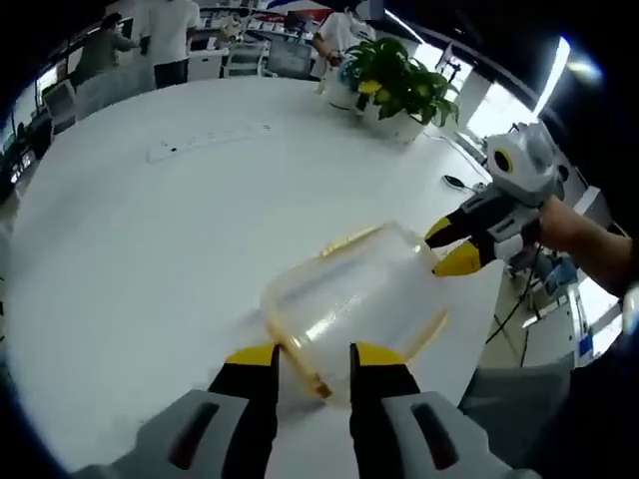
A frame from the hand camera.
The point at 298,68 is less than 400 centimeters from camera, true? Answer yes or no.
yes
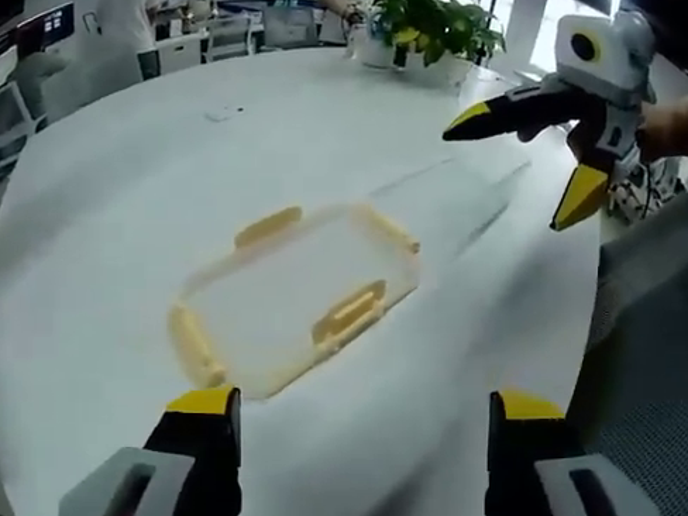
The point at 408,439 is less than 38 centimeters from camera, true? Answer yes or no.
yes
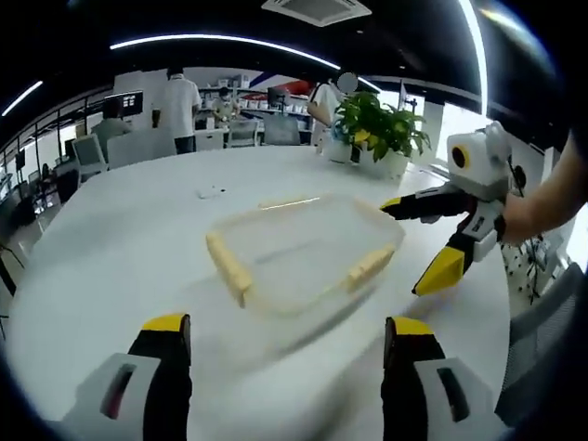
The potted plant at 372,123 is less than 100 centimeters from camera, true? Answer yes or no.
yes
